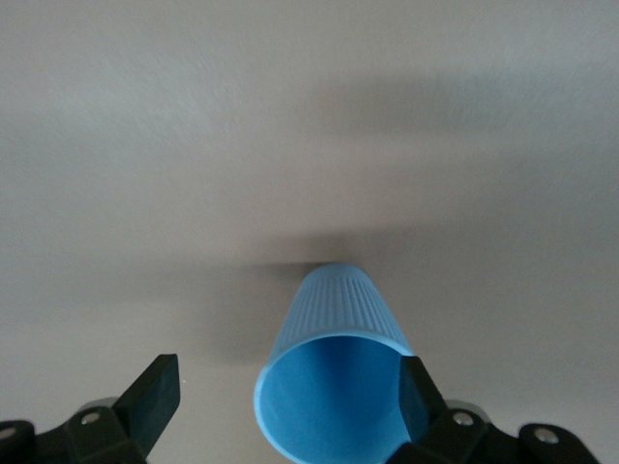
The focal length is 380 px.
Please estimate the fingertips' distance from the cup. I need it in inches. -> 2.7 inches
